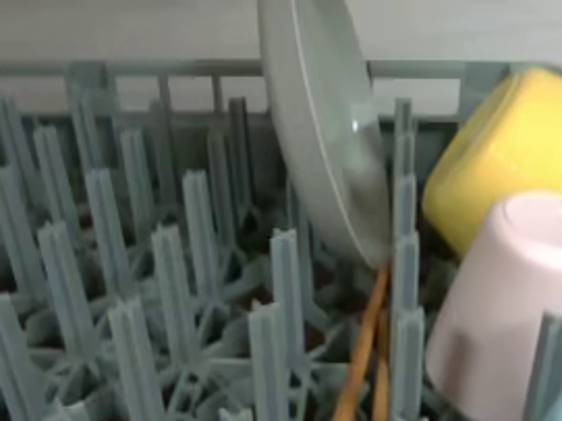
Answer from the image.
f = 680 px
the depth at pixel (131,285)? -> approximately 0.39m
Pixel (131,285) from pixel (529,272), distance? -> approximately 0.23m
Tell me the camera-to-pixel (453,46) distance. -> approximately 0.58m
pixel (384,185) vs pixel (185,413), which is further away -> pixel (384,185)
